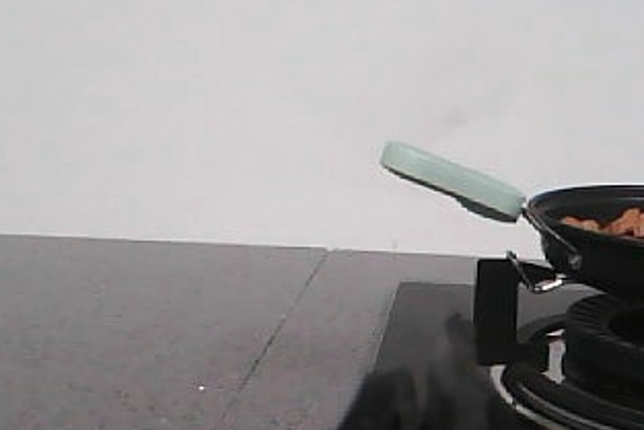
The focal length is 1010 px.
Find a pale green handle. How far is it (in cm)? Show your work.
Location: (453, 180)
Edge pixels: (381, 151), (521, 211)
Apparent size = sqrt((521 - 381)**2 + (211 - 151)**2) = 152 px
Real size ~ 6.3 cm
Distance = focal length * real size / apparent size = 1010 * 6.3 / 152 = 41.9 cm
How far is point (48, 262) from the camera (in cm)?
69.6
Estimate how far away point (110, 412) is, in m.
0.449
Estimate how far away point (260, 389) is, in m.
0.479
